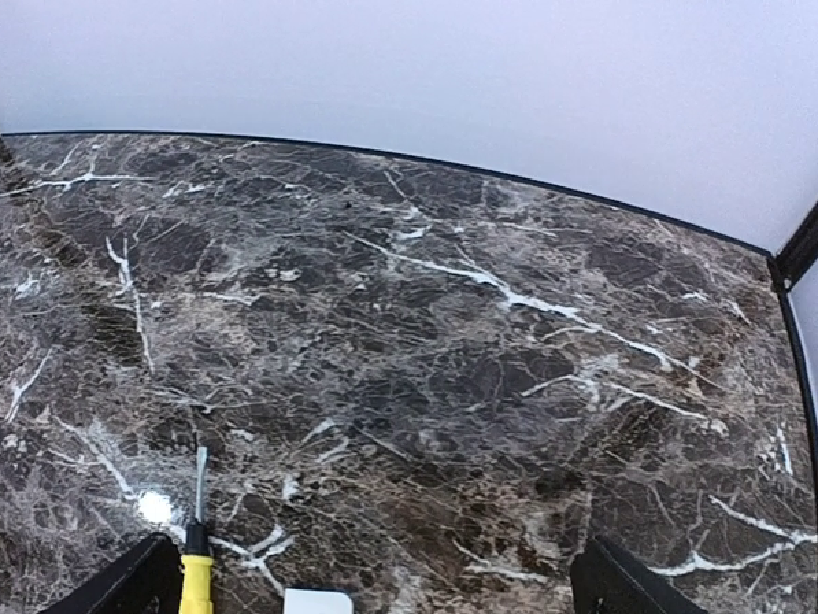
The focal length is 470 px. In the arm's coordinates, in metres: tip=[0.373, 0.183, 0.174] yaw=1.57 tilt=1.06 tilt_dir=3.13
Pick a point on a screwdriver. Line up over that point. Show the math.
Screwdriver: pixel (196, 609)
Going straight down, the gripper lands at: (378, 600)
Error right in the picture: about -0.099 m
Error up in the picture: about -0.012 m
Picture right, in the arm's axes = (cos(yaw), sin(yaw)) = (cos(1.57), sin(1.57)) = (0.001, 1.000)
Picture up, in the arm's axes = (-sin(yaw), cos(yaw)) = (-1.000, 0.001)
Move = error right * picture right + error up * picture up = -0.099 * (0.001, 1.000) + (-0.012) * (-1.000, 0.001) = (0.012, -0.099) m
Goal = tip + move = (0.373, 0.183) + (0.012, -0.099) = (0.385, 0.084) m
Length of the move = sqrt(0.012^2 + (-0.099)^2) = 0.100 m
Lined up already (within 0.02 m)? 0.100 >= 0.02, so no
